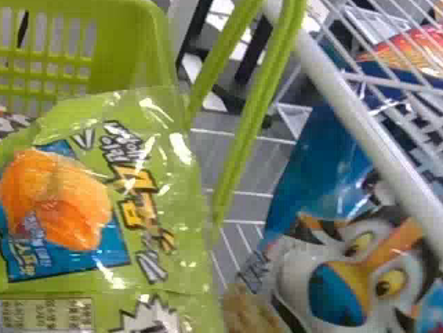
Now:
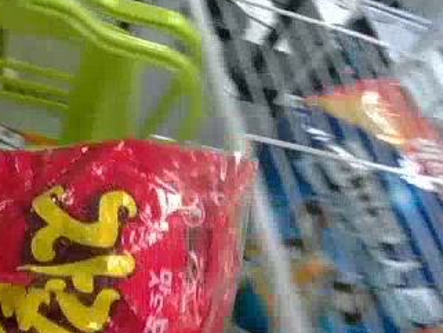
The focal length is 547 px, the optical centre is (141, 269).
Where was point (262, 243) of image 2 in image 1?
[401, 184]
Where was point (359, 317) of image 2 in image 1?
out of view
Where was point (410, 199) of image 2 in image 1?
out of view
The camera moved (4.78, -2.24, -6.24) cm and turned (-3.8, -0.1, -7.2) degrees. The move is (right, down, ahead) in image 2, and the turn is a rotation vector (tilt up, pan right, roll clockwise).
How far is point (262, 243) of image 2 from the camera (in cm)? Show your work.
Same point in image 1: (401, 184)
Lens distortion: small
Without the rotation = (401, 184) rotated by (3.8, 0.1, 7.2) degrees = (416, 180)
Parallax in x = 416 - 262 = 154 px
Pixels from centre = 416 - 141 = 275 px
Depth = (focal length * move right - pixels from centre * move ahead) / parallax = (547 * 4.78 - 275 * (-6.24)) / 154 = (2614.66 - (-1716)) / 154 = 4330.66 / 154 = 28.1 cm
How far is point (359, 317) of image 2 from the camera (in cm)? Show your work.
Same point in image 1: out of view, so can't triangulate
Estimated depth: about 39.7 cm
